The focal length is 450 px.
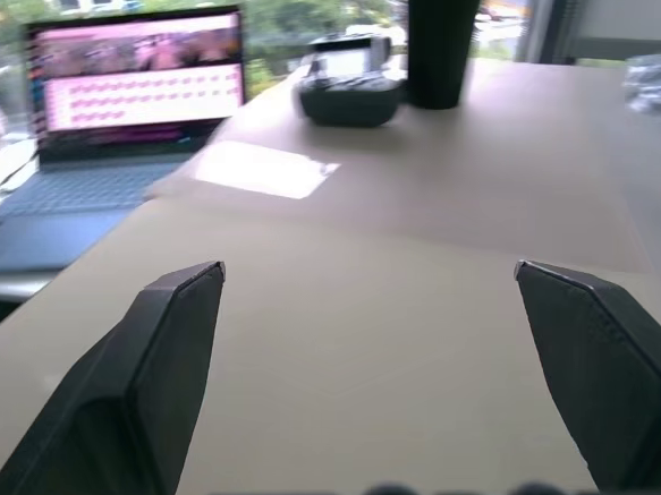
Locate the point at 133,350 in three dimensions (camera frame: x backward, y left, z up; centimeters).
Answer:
(-6.5, 2.9, -1.5)

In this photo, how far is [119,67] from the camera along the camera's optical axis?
759mm

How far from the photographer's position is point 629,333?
6.7 cm

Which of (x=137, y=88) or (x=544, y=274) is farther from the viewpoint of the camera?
(x=137, y=88)

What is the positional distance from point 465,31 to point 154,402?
47.9 centimetres

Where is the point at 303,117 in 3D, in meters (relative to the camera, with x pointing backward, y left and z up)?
(-0.499, 0.030, 0.145)

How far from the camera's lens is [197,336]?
0.281 feet

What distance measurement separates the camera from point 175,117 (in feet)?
2.508

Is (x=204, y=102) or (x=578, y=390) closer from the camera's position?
(x=578, y=390)

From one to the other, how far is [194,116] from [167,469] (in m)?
0.767

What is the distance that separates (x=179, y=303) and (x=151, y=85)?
31.10 inches

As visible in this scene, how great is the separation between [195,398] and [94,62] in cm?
84.8

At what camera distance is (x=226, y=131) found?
0.479 m

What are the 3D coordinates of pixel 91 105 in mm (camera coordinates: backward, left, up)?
(-773, 414, 245)

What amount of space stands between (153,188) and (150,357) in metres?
0.347

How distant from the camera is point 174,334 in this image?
7.3 centimetres

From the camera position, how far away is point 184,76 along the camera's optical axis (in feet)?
2.469

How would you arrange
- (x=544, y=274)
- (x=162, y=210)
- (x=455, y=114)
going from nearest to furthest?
(x=544, y=274), (x=162, y=210), (x=455, y=114)

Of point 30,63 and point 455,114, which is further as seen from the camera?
point 30,63

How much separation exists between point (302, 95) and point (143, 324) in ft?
1.393

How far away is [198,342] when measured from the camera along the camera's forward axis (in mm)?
86

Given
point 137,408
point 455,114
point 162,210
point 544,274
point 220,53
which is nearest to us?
point 137,408

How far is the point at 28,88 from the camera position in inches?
30.60
